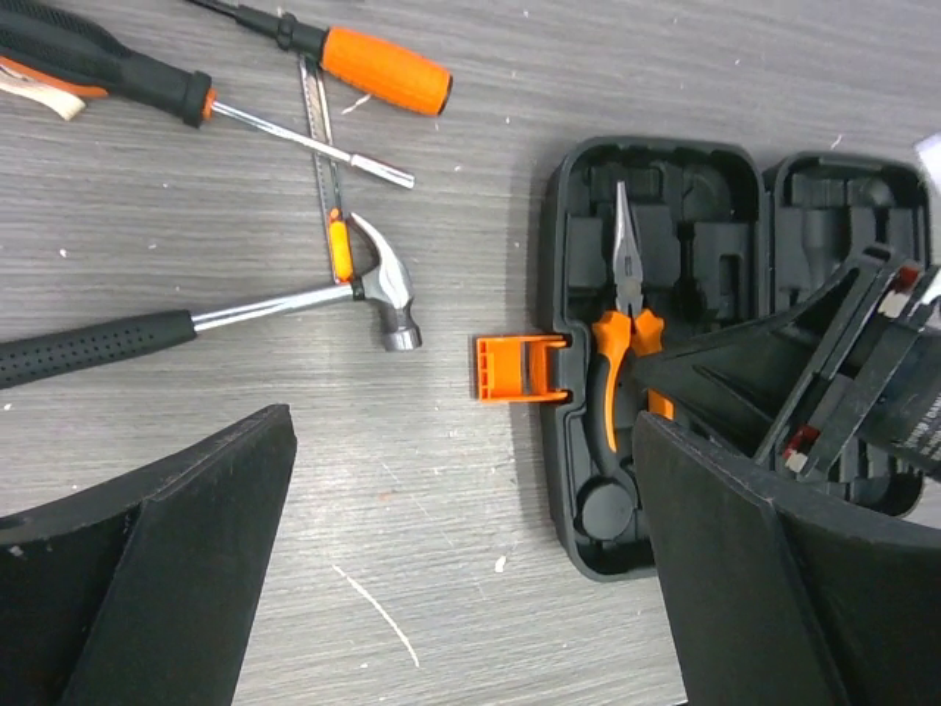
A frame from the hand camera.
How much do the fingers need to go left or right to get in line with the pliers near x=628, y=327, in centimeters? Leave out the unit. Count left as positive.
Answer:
-9.1
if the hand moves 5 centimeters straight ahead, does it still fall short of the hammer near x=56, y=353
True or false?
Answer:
True
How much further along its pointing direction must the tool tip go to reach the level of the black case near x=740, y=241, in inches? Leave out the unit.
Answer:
7.7
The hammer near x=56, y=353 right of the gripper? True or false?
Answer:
False
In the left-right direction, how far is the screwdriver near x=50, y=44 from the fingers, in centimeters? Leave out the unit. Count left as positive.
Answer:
+16.7
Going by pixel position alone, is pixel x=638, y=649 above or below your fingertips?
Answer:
Below
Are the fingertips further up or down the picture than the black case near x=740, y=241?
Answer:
Down
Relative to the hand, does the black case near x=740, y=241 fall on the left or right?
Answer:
right
